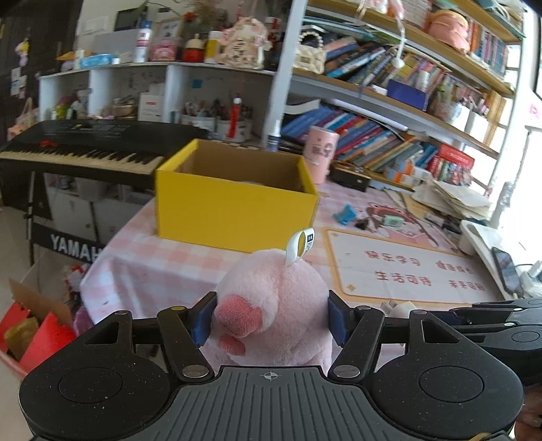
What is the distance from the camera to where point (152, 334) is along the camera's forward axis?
0.082 metres

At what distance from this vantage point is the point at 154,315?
37.9cm

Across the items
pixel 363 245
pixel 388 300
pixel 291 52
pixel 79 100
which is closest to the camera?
pixel 388 300

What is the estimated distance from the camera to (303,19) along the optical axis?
612 millimetres

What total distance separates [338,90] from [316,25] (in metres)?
0.256

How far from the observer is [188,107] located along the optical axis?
90.0 cm

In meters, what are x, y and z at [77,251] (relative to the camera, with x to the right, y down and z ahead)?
(-0.788, 0.115, 0.826)

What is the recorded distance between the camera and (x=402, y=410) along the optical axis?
40mm

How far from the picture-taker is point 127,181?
0.574m

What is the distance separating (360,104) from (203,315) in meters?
0.976

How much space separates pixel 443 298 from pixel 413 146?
26.11 inches

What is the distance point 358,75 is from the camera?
750 mm

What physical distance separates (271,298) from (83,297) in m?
0.407

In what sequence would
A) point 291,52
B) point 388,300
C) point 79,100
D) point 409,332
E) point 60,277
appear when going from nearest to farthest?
point 409,332 → point 388,300 → point 291,52 → point 79,100 → point 60,277

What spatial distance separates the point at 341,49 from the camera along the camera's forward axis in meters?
0.693

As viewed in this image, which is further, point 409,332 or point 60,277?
point 60,277

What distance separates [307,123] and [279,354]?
0.846m

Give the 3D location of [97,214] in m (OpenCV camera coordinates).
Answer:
(-0.827, -0.038, 1.033)

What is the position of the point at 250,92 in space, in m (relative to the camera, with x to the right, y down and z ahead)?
(-0.082, -0.525, 0.961)

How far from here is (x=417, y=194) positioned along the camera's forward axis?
2.665 ft

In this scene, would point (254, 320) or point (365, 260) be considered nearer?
point (254, 320)

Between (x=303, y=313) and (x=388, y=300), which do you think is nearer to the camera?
(x=303, y=313)

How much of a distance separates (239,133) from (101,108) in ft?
2.147
